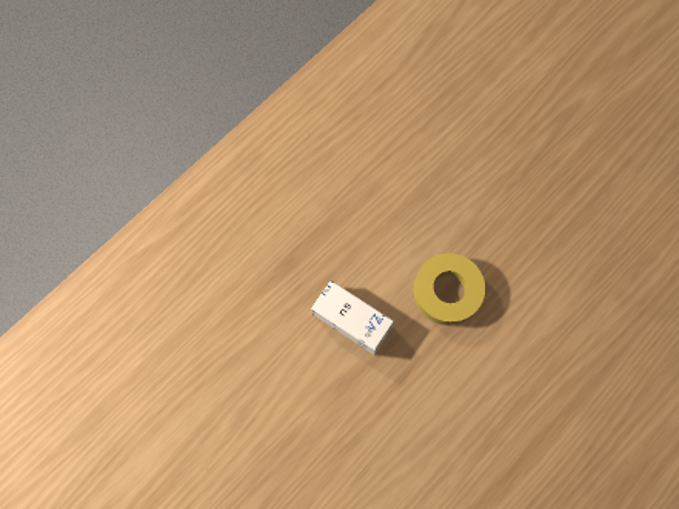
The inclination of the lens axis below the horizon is 74 deg.
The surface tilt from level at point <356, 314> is 0 deg.
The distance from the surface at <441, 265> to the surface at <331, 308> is 11.4cm.
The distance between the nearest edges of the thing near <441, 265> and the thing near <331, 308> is 3.1cm.
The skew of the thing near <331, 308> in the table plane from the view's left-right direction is 34 deg.
